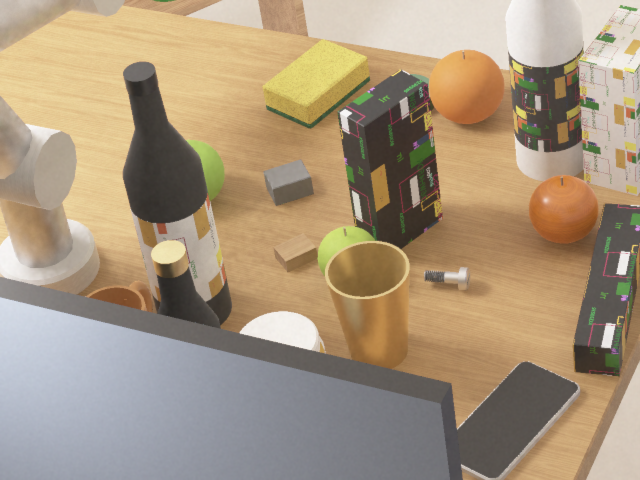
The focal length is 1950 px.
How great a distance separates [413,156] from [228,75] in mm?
388

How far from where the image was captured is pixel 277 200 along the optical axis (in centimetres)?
207.1

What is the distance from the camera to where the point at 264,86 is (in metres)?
2.180

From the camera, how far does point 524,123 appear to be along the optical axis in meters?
2.013

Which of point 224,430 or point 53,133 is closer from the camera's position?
point 224,430

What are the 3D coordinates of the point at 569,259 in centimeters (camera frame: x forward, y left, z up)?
(195.7, -25.0, -2.0)

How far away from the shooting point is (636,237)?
6.275 feet

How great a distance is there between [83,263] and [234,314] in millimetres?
168

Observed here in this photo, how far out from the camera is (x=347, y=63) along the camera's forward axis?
2192 mm

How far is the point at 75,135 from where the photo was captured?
87.13 inches

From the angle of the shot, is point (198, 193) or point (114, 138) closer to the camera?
point (198, 193)

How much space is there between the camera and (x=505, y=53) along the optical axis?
3.547 meters

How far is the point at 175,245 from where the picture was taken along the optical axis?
1695 millimetres

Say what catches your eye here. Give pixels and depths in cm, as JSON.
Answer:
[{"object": "sponge", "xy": [316, 83], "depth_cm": 217.1}]

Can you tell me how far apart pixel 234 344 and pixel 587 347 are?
1.709ft

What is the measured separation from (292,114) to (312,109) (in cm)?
2.9

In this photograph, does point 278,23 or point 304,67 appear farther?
point 278,23

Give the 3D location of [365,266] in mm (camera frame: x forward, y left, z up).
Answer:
(1866, -43, -25)
